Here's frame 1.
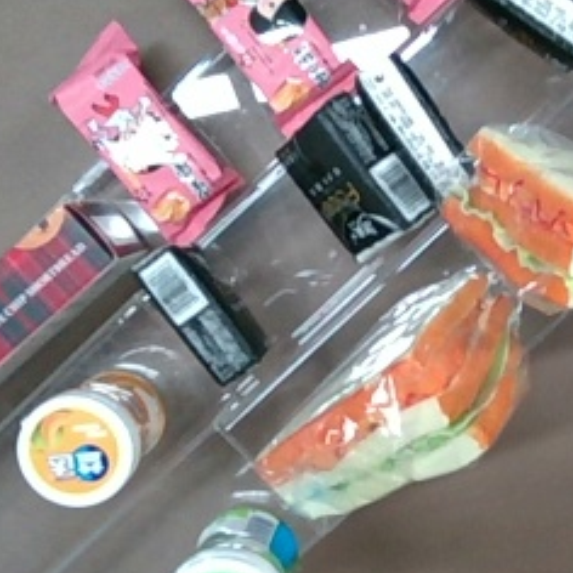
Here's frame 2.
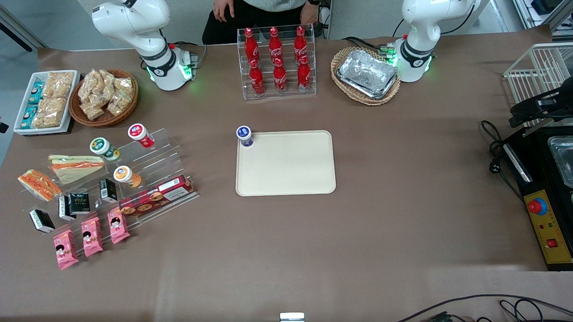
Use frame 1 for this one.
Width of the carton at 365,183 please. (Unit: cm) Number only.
5.5

